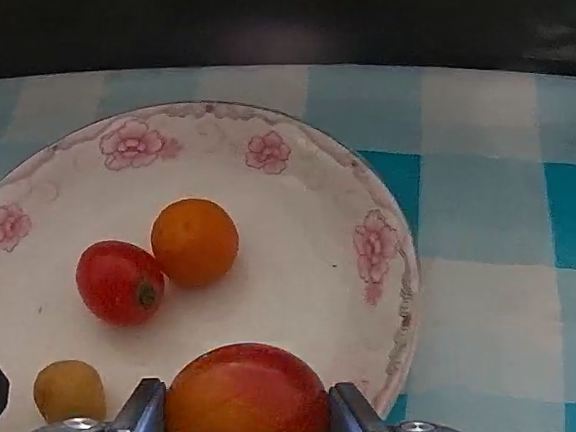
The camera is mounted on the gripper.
If x-coordinates increased from the right edge toward the left edge, would the large red-orange fruit at (248, 409) have a lower x-coordinate than the red tomato at (118, 277)? Yes.
Moving straight at a fixed speed, which of the red tomato at (118, 277) or the large red-orange fruit at (248, 409) would take the camera fewer seconds to touch? The large red-orange fruit.
Of the large red-orange fruit at (248, 409) and the red tomato at (118, 277), how many sit further right in the photo than the red tomato at (118, 277): none or one? One.
